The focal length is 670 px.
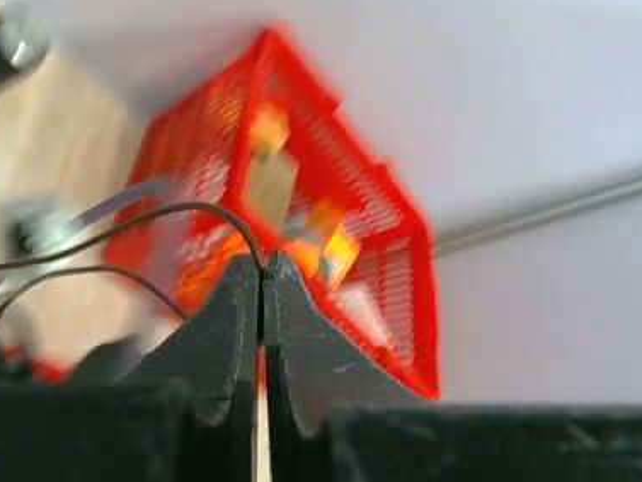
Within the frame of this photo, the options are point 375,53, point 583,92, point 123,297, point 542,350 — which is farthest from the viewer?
point 542,350

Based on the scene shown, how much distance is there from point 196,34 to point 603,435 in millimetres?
849

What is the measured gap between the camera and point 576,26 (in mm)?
832

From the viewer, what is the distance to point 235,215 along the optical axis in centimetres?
61.6

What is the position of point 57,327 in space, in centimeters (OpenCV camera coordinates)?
(-28.1, 9.2, 69.2)

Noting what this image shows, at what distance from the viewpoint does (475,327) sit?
3.633ft

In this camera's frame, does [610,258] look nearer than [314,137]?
No

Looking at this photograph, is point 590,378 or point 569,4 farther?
point 590,378

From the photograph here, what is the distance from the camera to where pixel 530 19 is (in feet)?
2.695

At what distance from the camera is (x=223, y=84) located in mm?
818

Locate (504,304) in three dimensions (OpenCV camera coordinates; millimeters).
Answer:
(290, 98, 1101)

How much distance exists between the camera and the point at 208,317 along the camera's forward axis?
0.104m

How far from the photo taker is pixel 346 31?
2.715ft

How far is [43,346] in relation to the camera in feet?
2.204

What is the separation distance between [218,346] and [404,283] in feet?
3.113

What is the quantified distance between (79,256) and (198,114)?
228 mm

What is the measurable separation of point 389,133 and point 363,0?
24.1cm

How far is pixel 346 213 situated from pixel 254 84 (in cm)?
37.2

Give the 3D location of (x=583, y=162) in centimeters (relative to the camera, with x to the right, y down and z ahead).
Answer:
(40.0, -12.2, 105.1)

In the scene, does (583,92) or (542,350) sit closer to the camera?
(583,92)

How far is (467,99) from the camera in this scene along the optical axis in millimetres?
933

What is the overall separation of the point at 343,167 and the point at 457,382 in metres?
0.384

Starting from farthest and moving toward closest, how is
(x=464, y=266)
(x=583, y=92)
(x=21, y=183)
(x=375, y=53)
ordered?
(x=464, y=266), (x=583, y=92), (x=375, y=53), (x=21, y=183)
